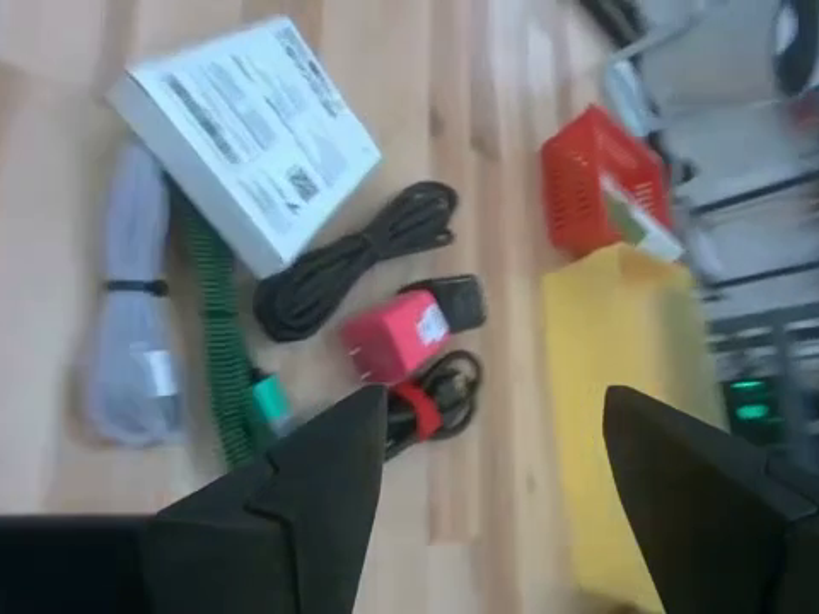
To look directly at the white box near <232, 108>, should a person facing the camera head-on turn right or left?
A) right B) left
Answer:
A
Suppose the small red plastic basket near <589, 152> gets nudged to the left in the picture; would it end up more centred?
A) yes B) no
Answer:
A
